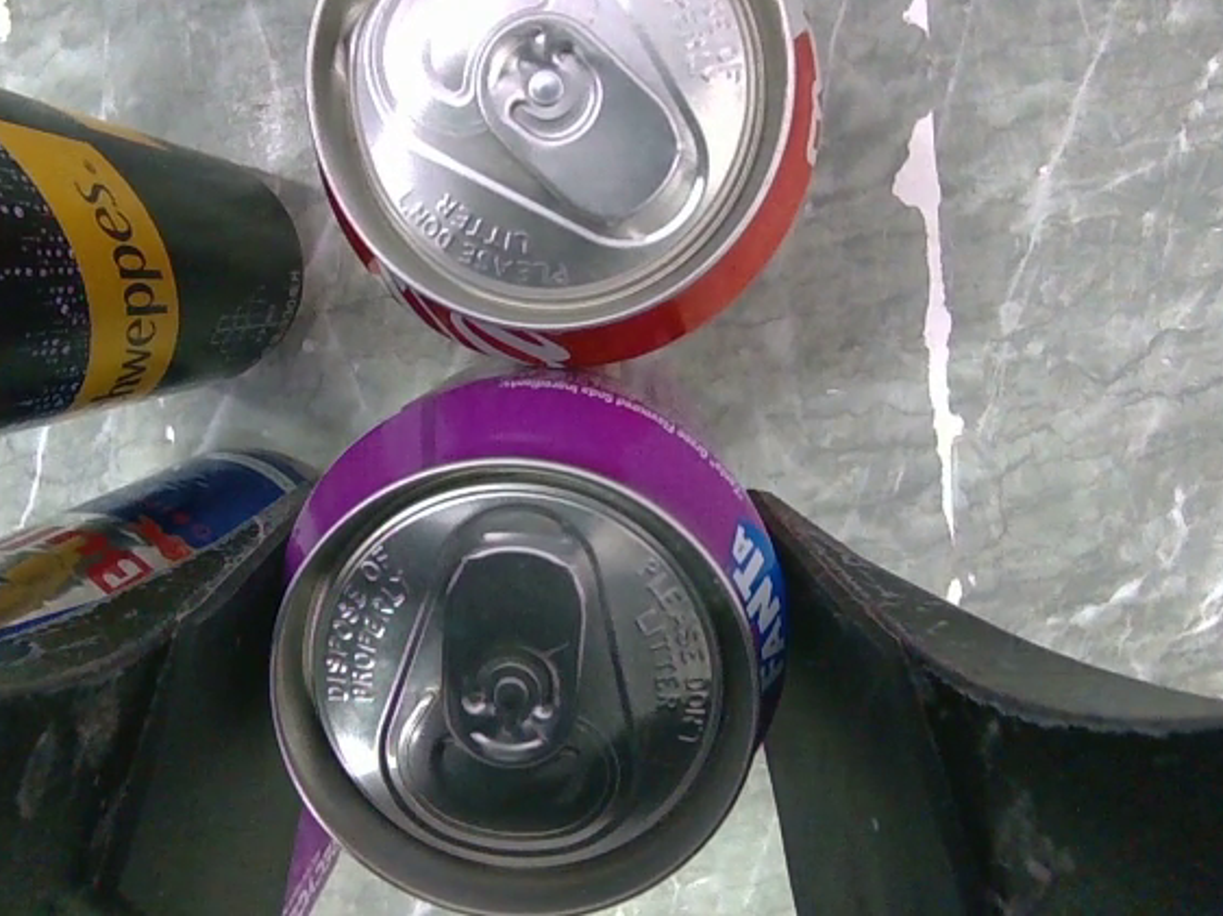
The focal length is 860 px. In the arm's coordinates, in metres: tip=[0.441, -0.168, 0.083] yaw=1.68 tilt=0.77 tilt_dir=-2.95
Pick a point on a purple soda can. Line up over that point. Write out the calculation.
Purple soda can: pixel (534, 627)
Spot straight below the gripper: (559, 507)
Error right in the image ≈ 0.002 m
Error up in the image ≈ 0.000 m
Image right, in the arm's axes = (cos(yaw), sin(yaw)) = (cos(1.68), sin(1.68)) = (-0.109, 0.994)
Image up, in the arm's axes = (-sin(yaw), cos(yaw)) = (-0.994, -0.109)
Move = error right × image right + error up × image up = 0.002 × (-0.109, 0.994) + 0.000 × (-0.994, -0.109) = (0.000, 0.002) m
Goal = tip + move = (0.441, -0.168) + (0.000, 0.002) = (0.441, -0.166) m
Length of the move = √(0.000² + 0.002²) = 0.002 m
Lined up before moving (within 0.02 m)? 0.002 < 0.02, so yes
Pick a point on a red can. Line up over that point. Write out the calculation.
Red can: pixel (566, 88)
Spot straight below the gripper: (559, 507)
Error right in the image ≈ 0.005 m
Error up in the image ≈ 0.058 m
Image right, in the arm's axes = (cos(yaw), sin(yaw)) = (cos(1.68), sin(1.68)) = (-0.109, 0.994)
Image up, in the arm's axes = (-sin(yaw), cos(yaw)) = (-0.994, -0.109)
Move = error right × image right + error up × image up = 0.005 × (-0.109, 0.994) + 0.058 × (-0.994, -0.109) = (-0.058, -0.001) m
Goal = tip + move = (0.441, -0.168) + (-0.058, -0.001) = (0.383, -0.169) m
Length of the move = √((-0.058)² + (-0.001)²) = 0.058 m
Lined up before moving (within 0.02 m)? 0.058 ≥ 0.02, so no
